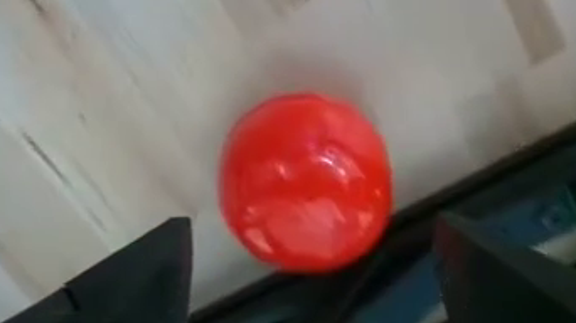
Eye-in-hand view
Query: Which side should I shove the black rail at pixel (551, 169) from, left or right, so it slides out of the frame across the closer side edge?
Result: left
Query: When swapping the pink-red ball at pixel (307, 182) and the black rail at pixel (551, 169), which object travels toward the right of the frame: the black rail at pixel (551, 169) or the pink-red ball at pixel (307, 182)?
Result: the pink-red ball
